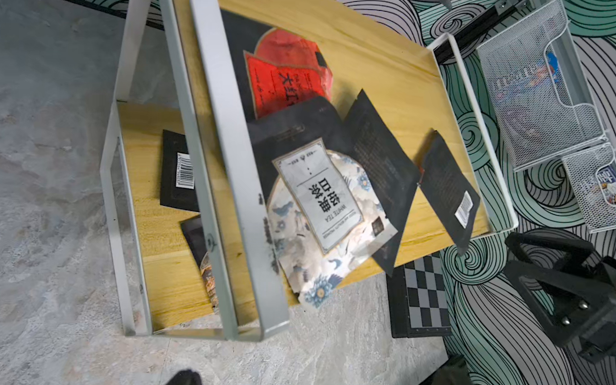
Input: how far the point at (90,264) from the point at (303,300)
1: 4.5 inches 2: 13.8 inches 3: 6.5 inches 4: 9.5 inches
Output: 2
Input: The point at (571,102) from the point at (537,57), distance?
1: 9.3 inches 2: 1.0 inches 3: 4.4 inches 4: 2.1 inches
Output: 3
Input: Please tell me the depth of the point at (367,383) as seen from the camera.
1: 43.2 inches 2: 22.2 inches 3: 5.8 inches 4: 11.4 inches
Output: 2
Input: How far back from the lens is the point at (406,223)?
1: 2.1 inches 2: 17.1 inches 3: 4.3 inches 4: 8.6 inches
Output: 4
